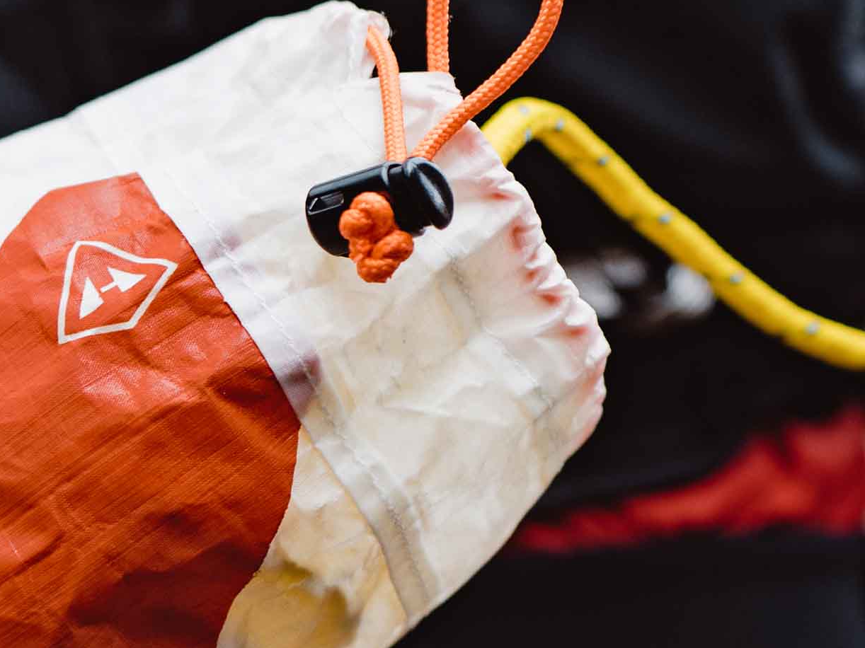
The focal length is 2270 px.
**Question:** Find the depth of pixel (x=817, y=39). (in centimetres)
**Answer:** Roughly 69.0 centimetres from the viewpoint.

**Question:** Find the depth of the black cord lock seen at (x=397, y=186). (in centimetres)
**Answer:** Roughly 44.9 centimetres from the viewpoint.

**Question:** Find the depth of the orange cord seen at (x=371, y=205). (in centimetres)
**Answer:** Roughly 45.0 centimetres from the viewpoint.

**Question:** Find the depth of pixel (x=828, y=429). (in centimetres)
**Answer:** Roughly 77.7 centimetres from the viewpoint.

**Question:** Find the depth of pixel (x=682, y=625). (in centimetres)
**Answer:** Roughly 70.4 centimetres from the viewpoint.

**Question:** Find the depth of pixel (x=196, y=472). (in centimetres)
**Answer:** Roughly 46.2 centimetres from the viewpoint.

